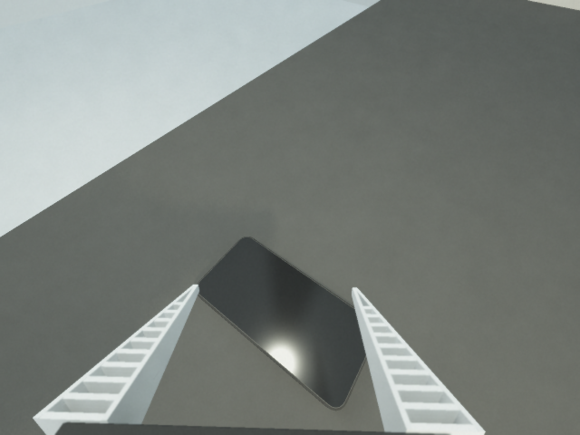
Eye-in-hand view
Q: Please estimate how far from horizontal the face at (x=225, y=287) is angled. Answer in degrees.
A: Roughly 0°.
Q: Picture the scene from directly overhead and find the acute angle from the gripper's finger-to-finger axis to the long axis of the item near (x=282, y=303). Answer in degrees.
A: Roughly 34°.
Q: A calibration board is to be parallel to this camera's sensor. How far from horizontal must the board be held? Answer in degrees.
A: Roughly 34°.
